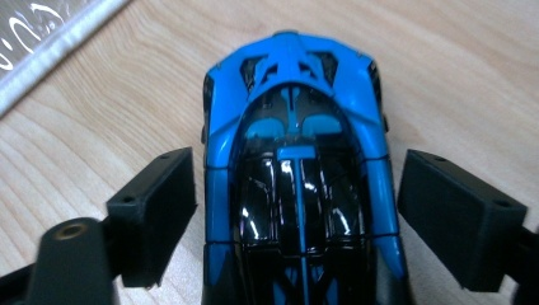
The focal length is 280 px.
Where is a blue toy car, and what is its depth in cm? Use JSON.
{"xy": [304, 247], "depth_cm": 7.4}
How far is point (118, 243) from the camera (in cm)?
6.2
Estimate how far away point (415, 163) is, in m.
0.082
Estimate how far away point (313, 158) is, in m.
0.081
